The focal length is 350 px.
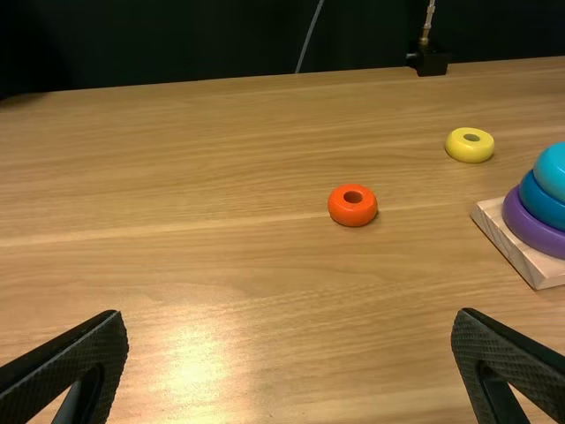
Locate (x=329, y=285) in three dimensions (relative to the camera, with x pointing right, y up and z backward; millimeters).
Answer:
(33, -56, -257)

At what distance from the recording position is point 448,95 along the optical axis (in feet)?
1.62

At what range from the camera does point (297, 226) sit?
1.005ft

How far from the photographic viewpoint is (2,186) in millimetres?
369

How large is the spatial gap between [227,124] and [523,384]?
43.3cm

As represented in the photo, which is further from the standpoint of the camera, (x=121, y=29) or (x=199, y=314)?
(x=121, y=29)

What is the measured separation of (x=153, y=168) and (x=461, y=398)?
348mm

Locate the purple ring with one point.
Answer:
(527, 227)

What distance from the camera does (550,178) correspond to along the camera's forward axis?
22.8 centimetres

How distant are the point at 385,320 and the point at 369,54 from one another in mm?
513

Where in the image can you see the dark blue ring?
(545, 206)

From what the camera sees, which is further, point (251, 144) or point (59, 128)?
point (59, 128)

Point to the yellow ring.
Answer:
[469, 150]

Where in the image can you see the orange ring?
[352, 215]

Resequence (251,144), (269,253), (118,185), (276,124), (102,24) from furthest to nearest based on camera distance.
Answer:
1. (102,24)
2. (276,124)
3. (251,144)
4. (118,185)
5. (269,253)

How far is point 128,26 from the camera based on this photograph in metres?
0.54

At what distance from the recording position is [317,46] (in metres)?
0.58

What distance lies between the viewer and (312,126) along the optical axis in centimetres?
44.1

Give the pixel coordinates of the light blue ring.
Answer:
[553, 170]

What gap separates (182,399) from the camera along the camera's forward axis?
0.20 m

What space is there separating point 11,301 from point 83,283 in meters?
0.05

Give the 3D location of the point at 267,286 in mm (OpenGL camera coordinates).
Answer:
(-14, -57, -259)
